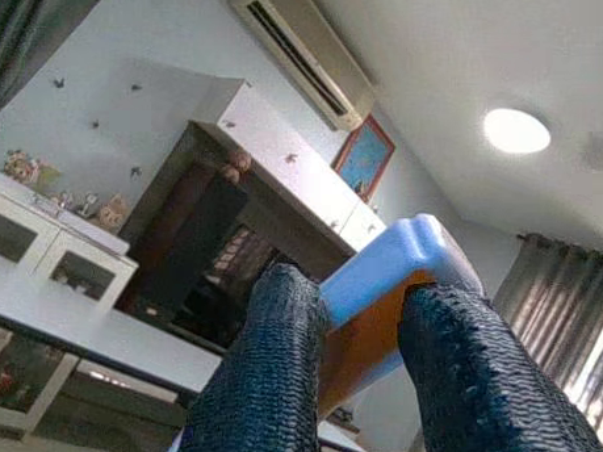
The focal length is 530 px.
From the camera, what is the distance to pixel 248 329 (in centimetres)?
7.7

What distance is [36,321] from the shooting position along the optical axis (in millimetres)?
1090

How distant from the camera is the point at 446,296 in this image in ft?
0.281

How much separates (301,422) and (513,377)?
0.026 meters

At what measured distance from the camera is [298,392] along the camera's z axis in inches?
2.43

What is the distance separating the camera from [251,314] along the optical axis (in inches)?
3.35

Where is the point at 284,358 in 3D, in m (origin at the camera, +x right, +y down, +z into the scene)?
(-0.002, 0.017, 0.066)

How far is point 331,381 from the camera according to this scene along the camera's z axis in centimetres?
11.2

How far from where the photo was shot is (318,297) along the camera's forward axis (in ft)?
0.324

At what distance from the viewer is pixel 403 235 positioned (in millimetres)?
104

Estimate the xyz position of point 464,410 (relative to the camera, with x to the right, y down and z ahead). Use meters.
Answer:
(0.020, 0.022, 0.062)

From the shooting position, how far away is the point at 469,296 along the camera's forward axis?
0.278ft

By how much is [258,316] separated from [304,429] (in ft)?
0.081

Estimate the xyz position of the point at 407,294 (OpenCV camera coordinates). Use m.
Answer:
(0.020, 0.013, 0.097)
